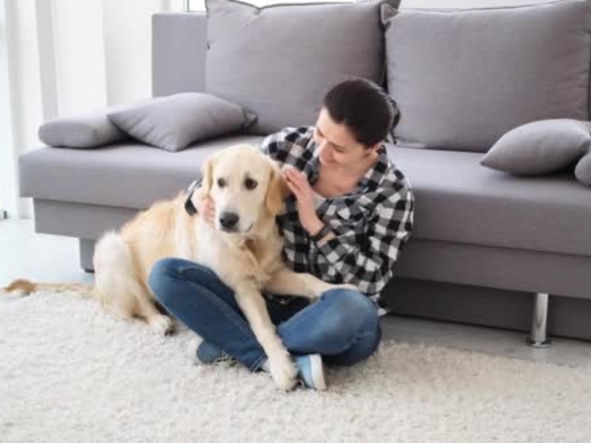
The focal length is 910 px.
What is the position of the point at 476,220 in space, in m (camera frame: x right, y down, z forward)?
(0.53, 0.00, 2.68)

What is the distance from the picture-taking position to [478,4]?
4088 mm

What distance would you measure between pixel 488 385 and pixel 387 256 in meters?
0.44

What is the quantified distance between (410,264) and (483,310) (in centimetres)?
30

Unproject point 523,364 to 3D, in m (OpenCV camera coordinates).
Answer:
(0.64, 0.40, 2.55)

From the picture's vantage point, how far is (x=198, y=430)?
7.06 ft

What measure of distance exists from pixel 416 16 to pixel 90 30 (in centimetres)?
171

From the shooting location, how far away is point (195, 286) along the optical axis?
244 centimetres

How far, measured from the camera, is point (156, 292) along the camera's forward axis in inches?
97.5

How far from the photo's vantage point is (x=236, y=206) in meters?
2.32

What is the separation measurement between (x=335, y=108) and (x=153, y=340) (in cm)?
94

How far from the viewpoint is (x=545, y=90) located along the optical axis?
3157mm

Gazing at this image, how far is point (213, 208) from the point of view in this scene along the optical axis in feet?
8.06

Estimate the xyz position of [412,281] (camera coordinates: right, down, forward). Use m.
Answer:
(0.38, 0.19, 2.94)

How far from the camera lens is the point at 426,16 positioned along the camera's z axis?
3.38m

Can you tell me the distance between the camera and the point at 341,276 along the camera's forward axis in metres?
2.46

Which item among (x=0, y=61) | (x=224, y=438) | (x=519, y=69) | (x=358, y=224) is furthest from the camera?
(x=0, y=61)

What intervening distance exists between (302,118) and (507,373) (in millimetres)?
1416

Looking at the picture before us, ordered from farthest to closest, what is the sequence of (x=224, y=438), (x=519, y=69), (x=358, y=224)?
(x=519, y=69) > (x=358, y=224) > (x=224, y=438)

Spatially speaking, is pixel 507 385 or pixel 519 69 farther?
pixel 519 69

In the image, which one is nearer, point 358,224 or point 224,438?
point 224,438

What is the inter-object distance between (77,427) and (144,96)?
2.78 meters

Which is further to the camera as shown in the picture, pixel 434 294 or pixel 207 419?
pixel 434 294
